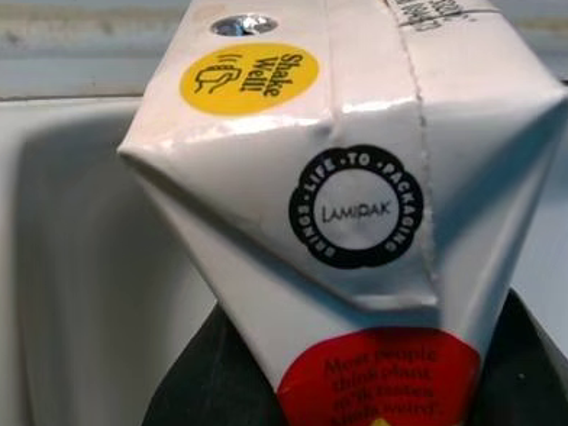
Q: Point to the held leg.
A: held leg not visible
Q: Distance of the spot at (168, 190) from the lens in millimeters?
A: 60 mm
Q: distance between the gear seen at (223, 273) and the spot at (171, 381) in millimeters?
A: can't see any gear
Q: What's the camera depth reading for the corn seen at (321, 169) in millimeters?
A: not in this picture
Q: Please compute the straight-line distance between the white drink carton seen at (349, 196) and the spot at (264, 18). (in millimeters)
A: 39 mm
